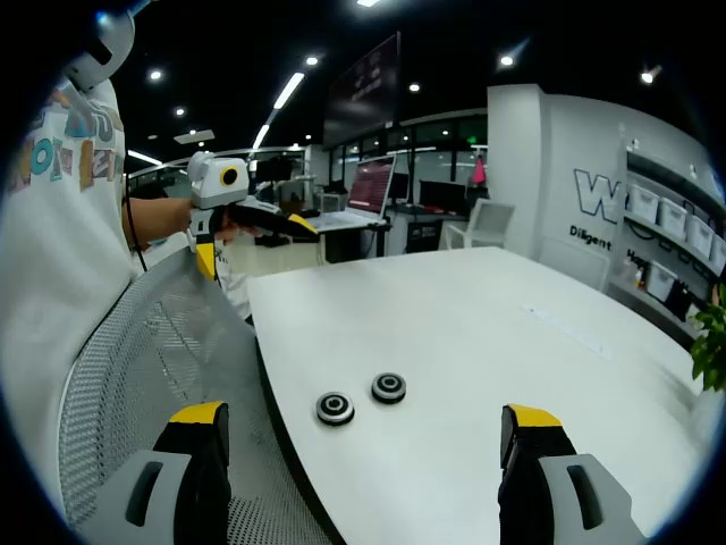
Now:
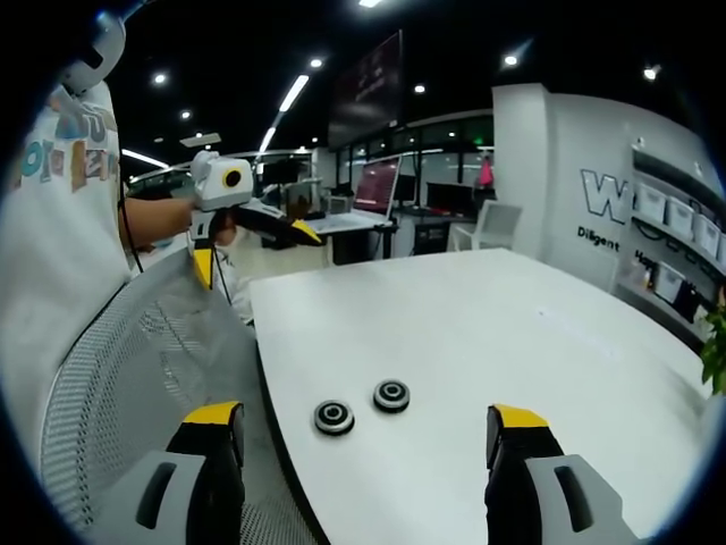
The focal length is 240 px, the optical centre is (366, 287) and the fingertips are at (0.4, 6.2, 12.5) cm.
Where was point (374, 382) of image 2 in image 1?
[372, 374]
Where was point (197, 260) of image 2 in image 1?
[202, 257]
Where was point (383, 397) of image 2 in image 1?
[381, 389]
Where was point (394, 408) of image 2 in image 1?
[391, 399]
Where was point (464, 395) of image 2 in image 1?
[460, 388]
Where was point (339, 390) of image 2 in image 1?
[339, 382]
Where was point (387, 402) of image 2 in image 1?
[385, 393]
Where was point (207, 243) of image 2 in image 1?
[208, 238]
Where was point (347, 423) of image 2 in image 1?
[347, 414]
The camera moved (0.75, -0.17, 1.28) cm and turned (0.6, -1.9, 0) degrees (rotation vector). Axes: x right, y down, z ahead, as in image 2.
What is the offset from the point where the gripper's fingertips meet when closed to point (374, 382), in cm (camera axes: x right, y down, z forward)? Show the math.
Same point in image 1: (372, 374)
Lens distortion: small
Corrected for the turn = (372, 374) rotated by (-0.6, 1.9, 0) degrees = (380, 377)
Disparity in x = 380 - 374 = 6 px, too small to triangulate
Depth ≈ 29.8 cm
Right of the camera ≈ 1.2 cm
Down from the camera ≈ 12.4 cm
Offset = (right, down, depth) - fingertips = (1.2, 12.4, 29.8) - (0.4, 6.2, 12.5) = (0.8, 6.2, 17.3) cm
Between the fingers? no
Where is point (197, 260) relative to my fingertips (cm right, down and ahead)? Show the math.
Same point in image 1: (202, 257)
Lens distortion: too large to triangulate
Depth ≈ 21.4 cm
Right of the camera ≈ -18.3 cm
Down from the camera ≈ -3.0 cm
Offset = (right, down, depth) - fingertips = (-18.3, -3.0, 21.4) - (0.4, 6.2, 12.5) = (-18.7, -9.2, 8.9) cm
Between the fingers? no
